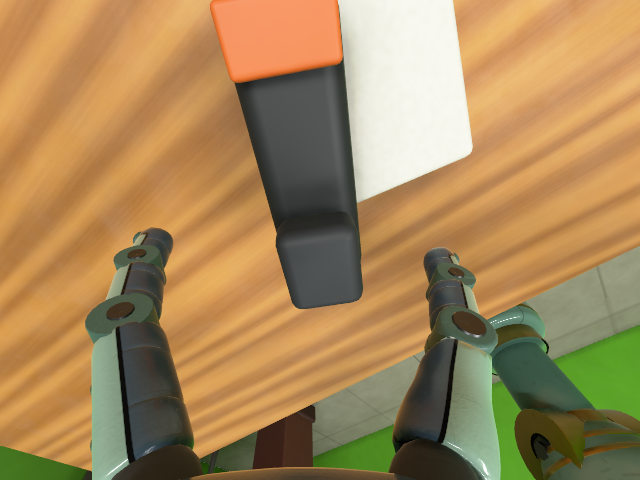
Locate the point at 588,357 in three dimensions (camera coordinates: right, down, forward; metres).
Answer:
(1.890, 0.827, 1.823)

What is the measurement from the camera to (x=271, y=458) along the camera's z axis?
66.91 inches

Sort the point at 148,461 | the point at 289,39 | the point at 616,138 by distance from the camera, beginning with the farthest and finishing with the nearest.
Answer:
1. the point at 616,138
2. the point at 289,39
3. the point at 148,461

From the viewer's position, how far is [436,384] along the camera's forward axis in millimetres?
46

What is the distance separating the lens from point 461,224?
0.30 metres

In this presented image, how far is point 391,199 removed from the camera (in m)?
0.28

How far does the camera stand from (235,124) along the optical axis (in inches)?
9.30

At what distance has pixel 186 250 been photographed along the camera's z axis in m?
0.30

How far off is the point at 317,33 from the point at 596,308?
2.43m

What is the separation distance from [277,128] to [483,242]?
29.3 centimetres

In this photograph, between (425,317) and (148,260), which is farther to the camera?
(425,317)

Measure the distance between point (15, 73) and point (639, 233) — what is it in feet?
2.16

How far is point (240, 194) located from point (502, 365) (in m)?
0.55

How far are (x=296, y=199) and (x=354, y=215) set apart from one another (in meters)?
0.04

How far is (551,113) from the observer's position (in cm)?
24.3

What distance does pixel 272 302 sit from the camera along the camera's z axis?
349 mm

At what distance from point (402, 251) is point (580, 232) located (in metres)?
0.21

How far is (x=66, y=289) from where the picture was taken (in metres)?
0.32

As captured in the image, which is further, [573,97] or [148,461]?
[573,97]

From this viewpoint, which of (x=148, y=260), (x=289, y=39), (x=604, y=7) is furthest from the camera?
(x=604, y=7)

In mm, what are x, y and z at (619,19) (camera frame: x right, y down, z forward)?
(242, -178, 209)

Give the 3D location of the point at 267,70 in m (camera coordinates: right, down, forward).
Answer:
(-0.022, -0.072, 0.110)

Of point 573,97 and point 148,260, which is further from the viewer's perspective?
point 573,97
